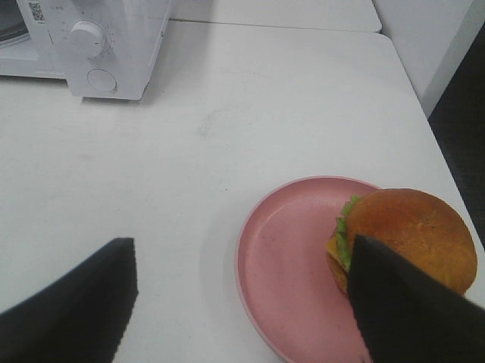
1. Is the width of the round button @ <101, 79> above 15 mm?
yes
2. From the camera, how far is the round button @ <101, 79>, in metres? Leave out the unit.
0.487
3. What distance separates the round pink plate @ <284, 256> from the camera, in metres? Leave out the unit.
0.376
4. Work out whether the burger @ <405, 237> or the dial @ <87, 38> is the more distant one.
dial
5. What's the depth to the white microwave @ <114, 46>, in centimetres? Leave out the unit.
45.1
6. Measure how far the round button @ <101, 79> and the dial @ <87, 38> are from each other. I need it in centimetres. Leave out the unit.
7.0
